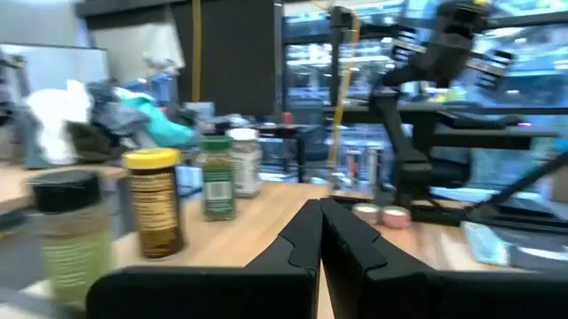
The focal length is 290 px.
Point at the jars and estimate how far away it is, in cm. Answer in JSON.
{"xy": [153, 203], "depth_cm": 27.6}
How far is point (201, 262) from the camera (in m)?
0.29
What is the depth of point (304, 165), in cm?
277.7
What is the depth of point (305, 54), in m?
3.51
